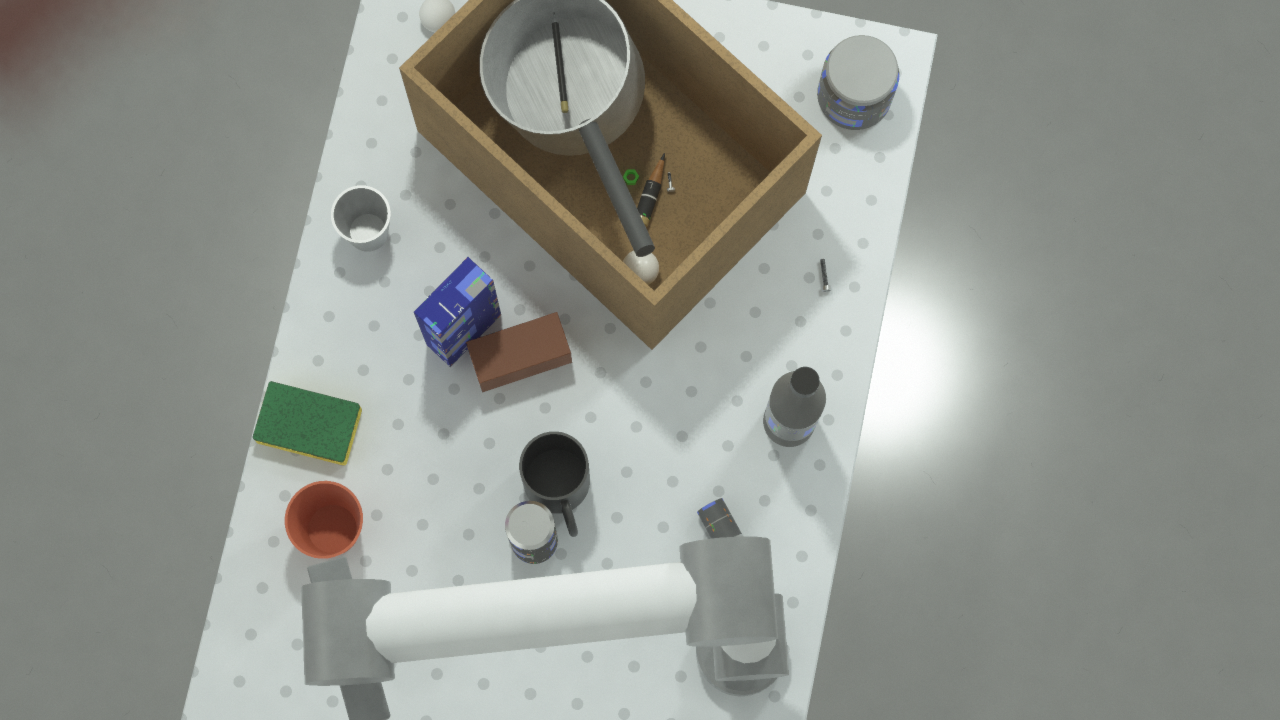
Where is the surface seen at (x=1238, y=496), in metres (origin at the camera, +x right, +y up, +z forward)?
(0.878, -0.200, 3.282)

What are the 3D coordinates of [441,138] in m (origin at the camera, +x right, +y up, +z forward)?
(-0.225, 0.252, 2.542)

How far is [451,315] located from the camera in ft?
7.892

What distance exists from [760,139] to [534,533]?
0.523 meters

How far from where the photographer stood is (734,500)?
2534 mm

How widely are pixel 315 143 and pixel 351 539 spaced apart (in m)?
1.030

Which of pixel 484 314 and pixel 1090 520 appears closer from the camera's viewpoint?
pixel 484 314

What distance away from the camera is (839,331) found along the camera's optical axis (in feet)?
8.452

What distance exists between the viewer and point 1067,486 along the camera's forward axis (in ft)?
10.772

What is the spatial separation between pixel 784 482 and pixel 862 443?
0.773 m

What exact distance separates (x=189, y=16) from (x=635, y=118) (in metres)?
1.081

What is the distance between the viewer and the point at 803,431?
96.69 inches

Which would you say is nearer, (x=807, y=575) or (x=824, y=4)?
(x=807, y=575)

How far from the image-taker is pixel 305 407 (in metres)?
2.524

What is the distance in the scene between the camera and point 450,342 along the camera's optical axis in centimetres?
247.1

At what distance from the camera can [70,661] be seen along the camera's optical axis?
3.220m

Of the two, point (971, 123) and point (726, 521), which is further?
point (971, 123)

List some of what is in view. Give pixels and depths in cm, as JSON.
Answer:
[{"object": "pen", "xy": [559, 65], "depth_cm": 251.2}, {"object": "sponge", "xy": [307, 423], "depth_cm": 252.0}]
